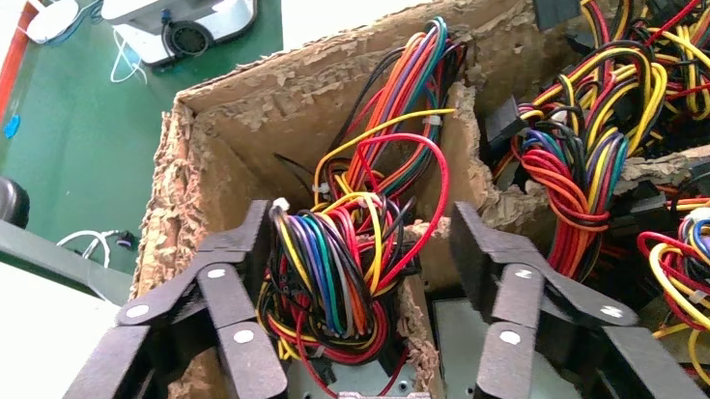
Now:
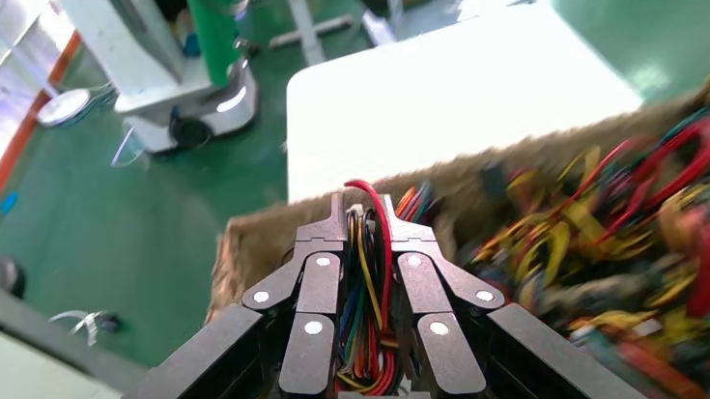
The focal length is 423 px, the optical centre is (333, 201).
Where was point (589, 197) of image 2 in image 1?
[705, 16]
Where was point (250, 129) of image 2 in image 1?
[251, 33]
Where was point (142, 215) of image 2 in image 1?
[146, 132]
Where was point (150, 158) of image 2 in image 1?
[148, 71]
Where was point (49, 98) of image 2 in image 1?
[36, 11]
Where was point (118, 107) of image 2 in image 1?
[105, 15]
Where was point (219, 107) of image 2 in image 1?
[215, 8]
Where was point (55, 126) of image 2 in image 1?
[47, 42]
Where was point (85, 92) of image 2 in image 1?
[73, 3]
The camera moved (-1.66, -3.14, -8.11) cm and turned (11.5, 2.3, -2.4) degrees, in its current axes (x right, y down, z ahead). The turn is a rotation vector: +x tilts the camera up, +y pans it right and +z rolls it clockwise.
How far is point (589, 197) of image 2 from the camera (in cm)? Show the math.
Same point in image 1: (705, 16)
Lens distortion: small
Corrected for the turn = (705, 16) rotated by (-11.5, -2.3, 2.4) degrees = (661, 128)
Disparity in x = 661 − 589 = 72 px
Pixels from centre = 661 − 333 = 328 px
Depth = (focal length × move right − pixels from centre × move ahead) ÷ disparity = (423 × (-1.66) − 328 × (-8.11)) ÷ 72 = (-702.18 − (-2660.08)) ÷ 72 = 1957.9 ÷ 72 = 27.2 cm
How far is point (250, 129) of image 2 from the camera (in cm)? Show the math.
Same point in image 1: (251, 33)
Lens distortion: small
Corrected for the turn = (251, 33) rotated by (-11.5, -2.3, 2.4) degrees = (243, 121)
Disparity in y = 121 − 129 = -8 px, too small to triangulate
Depth ≈ 214.1 cm
